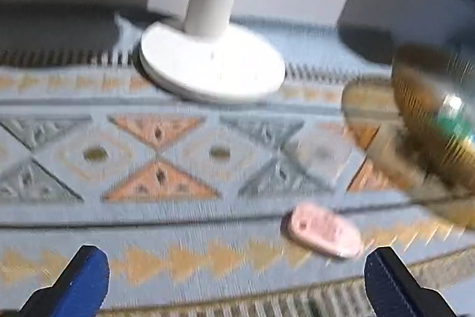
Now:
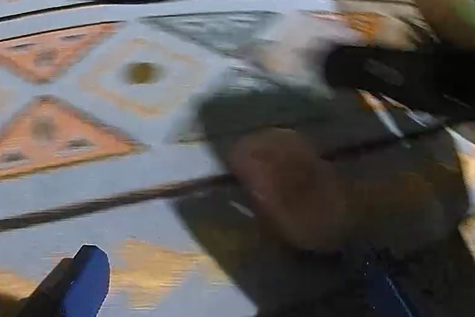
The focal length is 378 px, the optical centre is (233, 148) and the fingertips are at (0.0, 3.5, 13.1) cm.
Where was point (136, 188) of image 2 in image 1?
[218, 217]
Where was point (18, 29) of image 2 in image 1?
[135, 111]
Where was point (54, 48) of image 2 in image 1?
[162, 128]
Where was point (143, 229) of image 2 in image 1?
[221, 239]
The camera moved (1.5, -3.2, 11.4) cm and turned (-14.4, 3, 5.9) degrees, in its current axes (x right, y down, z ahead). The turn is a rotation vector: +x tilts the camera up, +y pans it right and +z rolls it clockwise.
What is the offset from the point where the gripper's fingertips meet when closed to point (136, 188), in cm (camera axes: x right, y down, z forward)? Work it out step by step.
In image 1: (218, 217)
Lens distortion: small
Without the rotation = (218, 217) rotated by (14.4, -3, -5.9) degrees = (201, 124)
Shift in x = 201 - 136 = 65 px
Pixels from centre = 201 - 233 = -32 px
Depth = (focal length × move right - pixels from centre × move ahead) / shift = (378 × 1.5 - (-32) × 11.4) / 65 = (567 - (-364.8)) / 65 = 931.8 / 65 = 14.3 cm
Right of the camera = (x - centre x) × depth / focal length = (136 - 233) × 14.3 / 378 = -3.7 cm
Down from the camera = (y - centre y) × depth / focal length = (188 - 148) × 14.3 / 378 = 1.5 cm
From the fingertips = (right, down, depth) - fingertips = (-3.7, 1.5, 14.3) - (0.0, 3.5, 13.1) = (-3.7, -2.0, 1.2) cm
Would the fingertips close on that exact spot? no
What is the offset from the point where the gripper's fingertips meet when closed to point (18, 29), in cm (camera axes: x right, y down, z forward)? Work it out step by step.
In image 1: (135, 111)
Lens distortion: too large to triangulate
Depth by eye ≈ 17.9 cm
Right of the camera ≈ -12.0 cm
Down from the camera ≈ -6.7 cm
From the fingertips = (right, down, depth) - fingertips = (-12.0, -6.7, 17.9) - (0.0, 3.5, 13.1) = (-12.0, -10.2, 4.8) cm
Would the fingertips close on that exact spot? no
